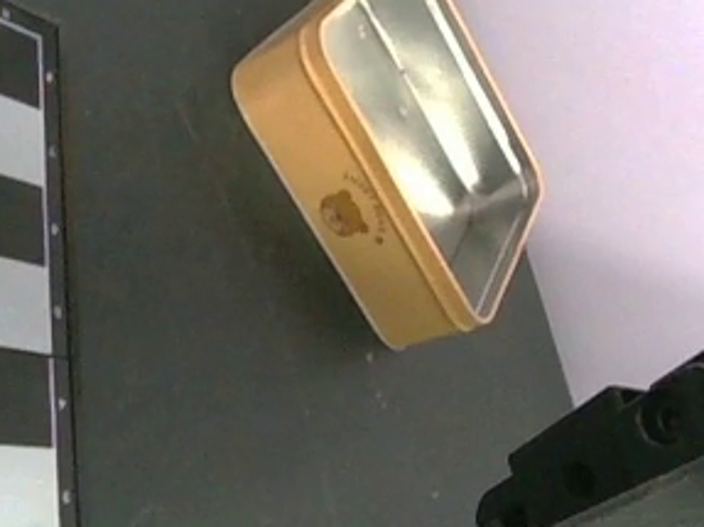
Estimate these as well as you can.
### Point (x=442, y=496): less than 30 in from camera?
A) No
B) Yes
B) Yes

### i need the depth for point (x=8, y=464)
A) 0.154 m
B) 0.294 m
B) 0.294 m

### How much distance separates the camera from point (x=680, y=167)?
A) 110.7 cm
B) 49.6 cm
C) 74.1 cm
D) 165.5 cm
C) 74.1 cm

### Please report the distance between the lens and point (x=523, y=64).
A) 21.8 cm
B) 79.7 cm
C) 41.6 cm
B) 79.7 cm

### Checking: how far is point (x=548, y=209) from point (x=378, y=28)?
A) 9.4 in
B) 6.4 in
A) 9.4 in

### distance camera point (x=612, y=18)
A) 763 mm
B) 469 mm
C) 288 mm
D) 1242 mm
A) 763 mm

